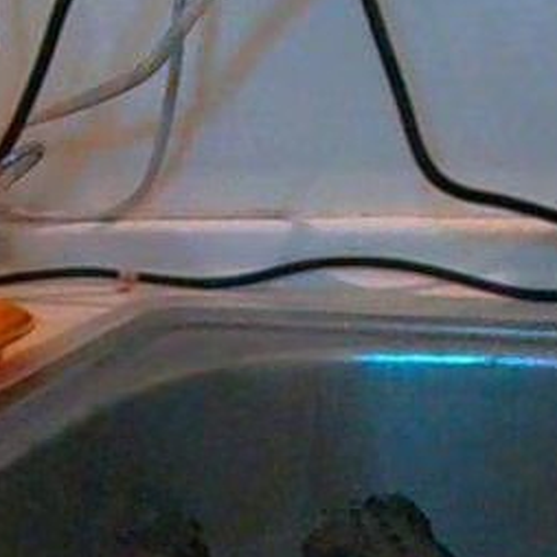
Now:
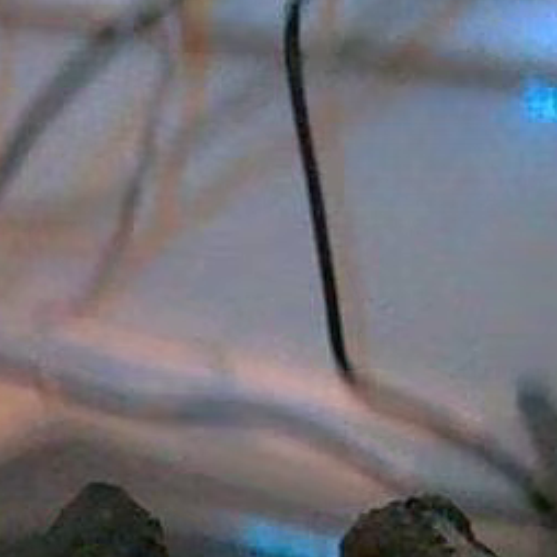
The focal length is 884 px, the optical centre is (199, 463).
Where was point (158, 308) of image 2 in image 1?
[220, 176]
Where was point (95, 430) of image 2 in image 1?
[183, 307]
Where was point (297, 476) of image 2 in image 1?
[396, 306]
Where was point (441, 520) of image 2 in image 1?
on the gripper
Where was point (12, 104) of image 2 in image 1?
[33, 2]
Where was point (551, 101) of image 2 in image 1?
out of view
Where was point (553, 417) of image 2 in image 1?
out of view
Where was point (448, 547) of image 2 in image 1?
on the gripper
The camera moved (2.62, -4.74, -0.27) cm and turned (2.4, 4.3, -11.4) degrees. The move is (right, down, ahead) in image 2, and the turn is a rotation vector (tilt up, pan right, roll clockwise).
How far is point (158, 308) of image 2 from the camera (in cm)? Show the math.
In image 1: (220, 176)
Lens distortion: small
Without the rotation = (220, 176) rotated by (-2.4, -4.3, 11.4) degrees = (206, 220)
Disparity in y = 220 - 308 = -88 px
Pixels from centre = 220 - 463 = -243 px
Depth = (focal length * move down - pixels from centre * move ahead) / disparity = (884 * (-4.74) - (-243) * (-0.27)) / (-88) = (-4190.16 - 65.61) / (-88) = -4255.77 / (-88) = 48.4 cm
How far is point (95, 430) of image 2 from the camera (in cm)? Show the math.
In image 1: (183, 307)
Lens distortion: small
Without the rotation = (183, 307) rotated by (-2.4, -4.3, 11.4) degrees = (145, 338)
Disparity in y = 338 - 430 = -92 px
Pixels from centre = 338 - 463 = -125 px
Depth = (focal length * move down - pixels from centre * move ahead) / disparity = (884 * (-4.74) - (-125) * (-0.27)) / (-92) = (-4190.16 - 33.75) / (-92) = -4223.91 / (-92) = 45.9 cm
